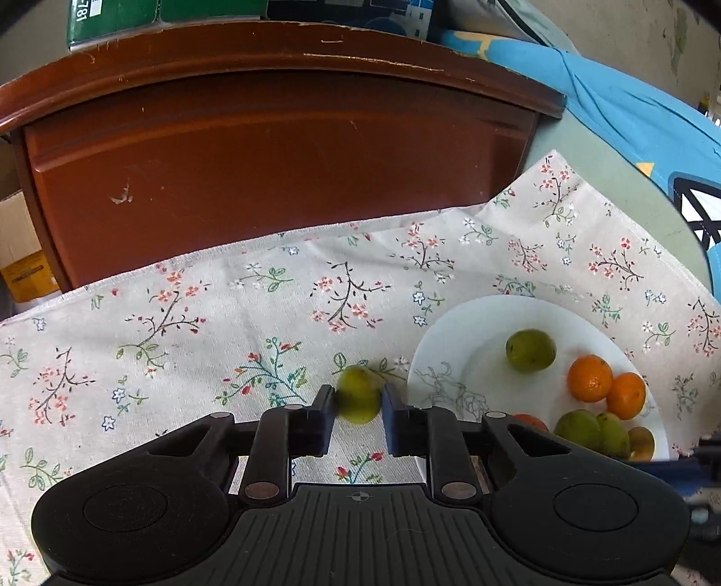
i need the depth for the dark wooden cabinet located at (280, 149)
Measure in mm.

199 mm

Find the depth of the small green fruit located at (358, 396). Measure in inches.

6 in

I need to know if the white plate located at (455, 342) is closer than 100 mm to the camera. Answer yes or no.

no

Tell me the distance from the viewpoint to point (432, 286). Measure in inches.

10 in

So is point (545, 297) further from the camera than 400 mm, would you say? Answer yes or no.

no

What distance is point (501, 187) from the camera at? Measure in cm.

33 cm

